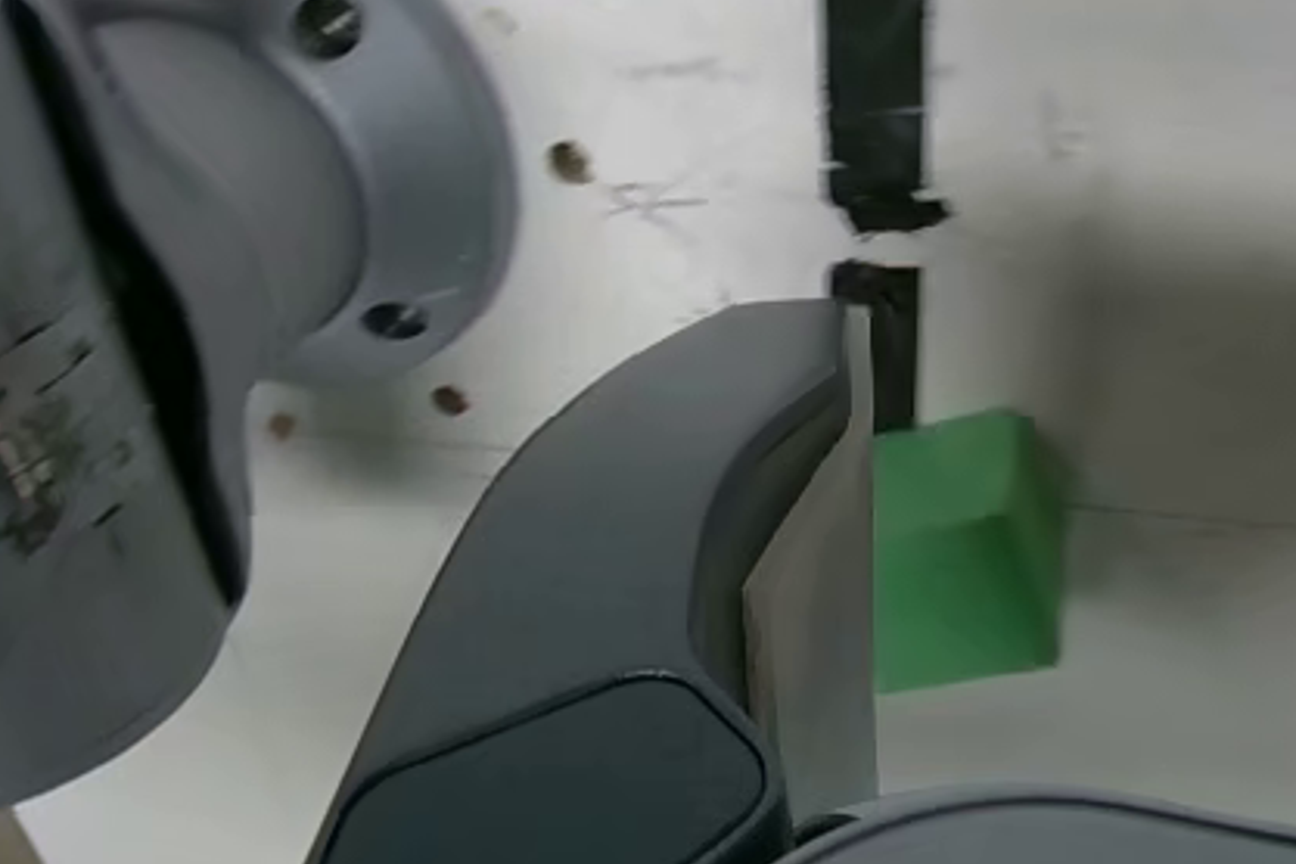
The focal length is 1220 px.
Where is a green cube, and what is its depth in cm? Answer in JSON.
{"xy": [971, 505], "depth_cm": 23.2}
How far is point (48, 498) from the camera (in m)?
0.17
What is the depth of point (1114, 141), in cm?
22.9
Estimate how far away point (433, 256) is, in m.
0.25
